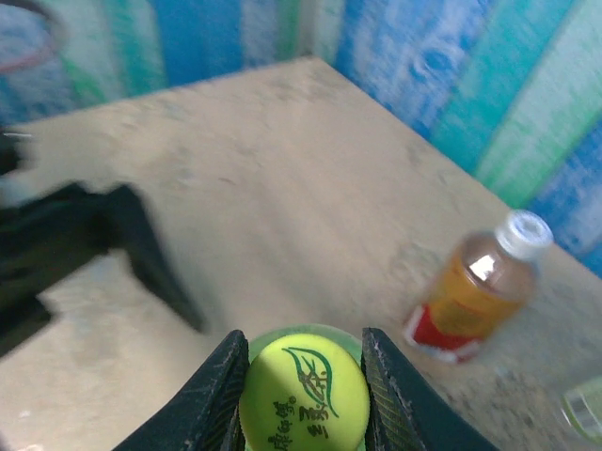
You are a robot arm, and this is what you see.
Q1. Which way, right or left in the camera's view, would the round yellow-green plastic cap seen at (304, 399) move if kicked on the side turned away from the white cap seen at (525, 235)?
A) left
B) right
A1. B

Q2. If the white cap seen at (525, 235) and the round yellow-green plastic cap seen at (304, 399) were towed in a line straight toward the camera, would the white cap seen at (525, 235) be in front?
A) yes
B) no
A2. B

Q3. Which statement about distance from the camera is true: the round yellow-green plastic cap seen at (304, 399) is nearer or the white cap seen at (525, 235) is nearer?
A) the white cap is nearer
B) the round yellow-green plastic cap is nearer
A3. B

Q4. If this photo were rotated a quarter turn clockwise, would the round yellow-green plastic cap seen at (304, 399) end up above or below the white cap seen at (525, 235)?
A) below
B) above
A4. B

